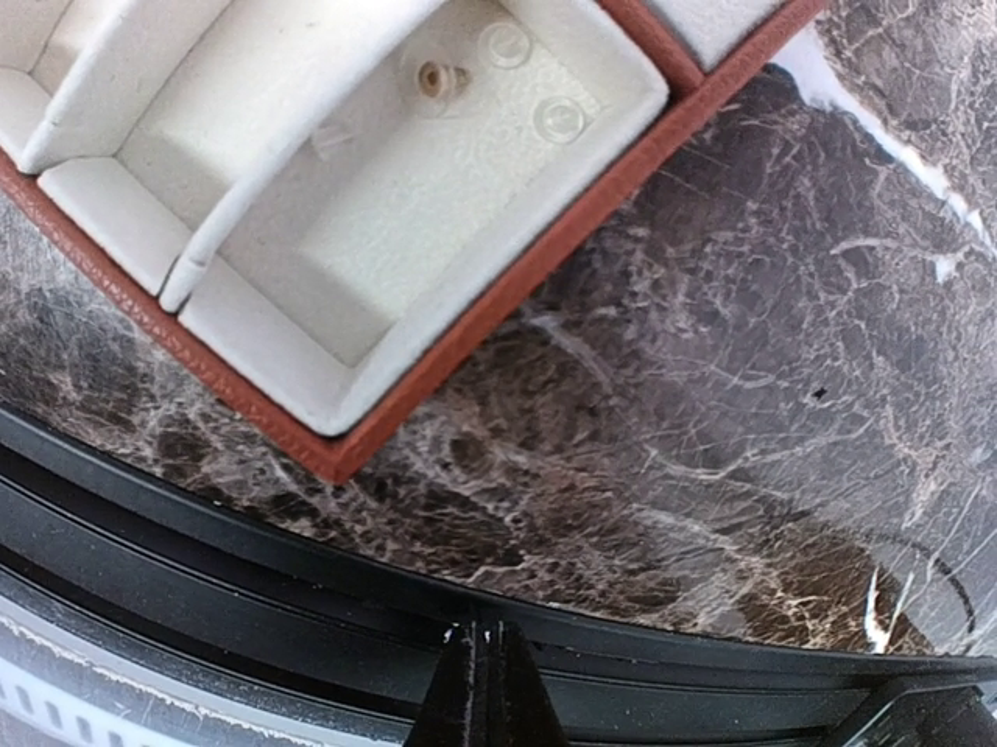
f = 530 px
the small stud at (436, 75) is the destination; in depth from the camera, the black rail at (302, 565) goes closer
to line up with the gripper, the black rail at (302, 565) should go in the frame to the right.
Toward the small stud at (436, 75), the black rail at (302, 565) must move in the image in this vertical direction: up.
